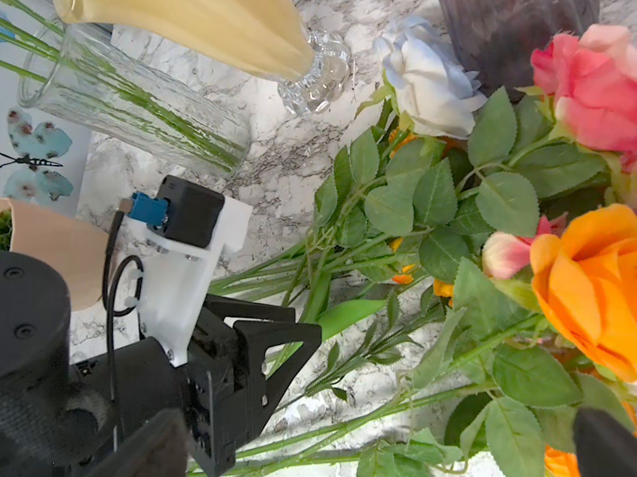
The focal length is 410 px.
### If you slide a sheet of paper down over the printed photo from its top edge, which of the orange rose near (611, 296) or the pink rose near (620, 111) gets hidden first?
The pink rose

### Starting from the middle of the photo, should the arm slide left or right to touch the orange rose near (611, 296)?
Right

